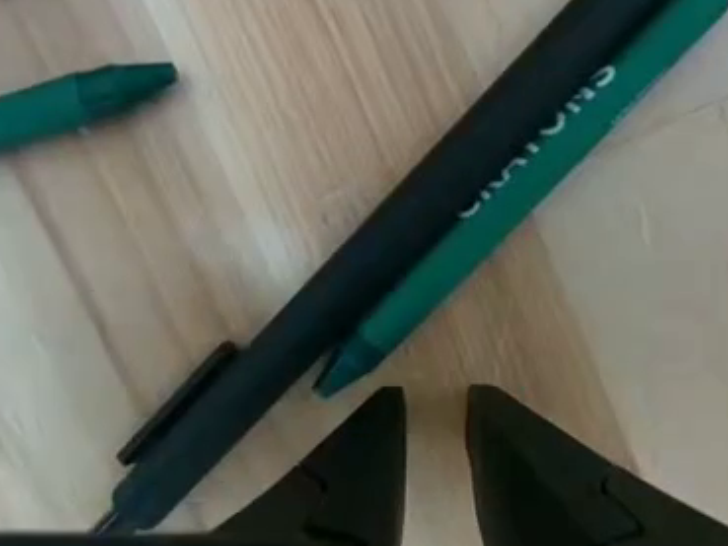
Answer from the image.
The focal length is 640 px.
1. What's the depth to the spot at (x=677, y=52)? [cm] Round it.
10 cm
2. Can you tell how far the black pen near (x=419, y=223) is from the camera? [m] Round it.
0.10 m
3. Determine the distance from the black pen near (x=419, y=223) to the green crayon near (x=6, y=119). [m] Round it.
0.07 m
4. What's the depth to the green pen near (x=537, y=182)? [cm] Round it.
10 cm
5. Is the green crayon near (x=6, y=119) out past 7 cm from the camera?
yes
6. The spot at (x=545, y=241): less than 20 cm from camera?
yes
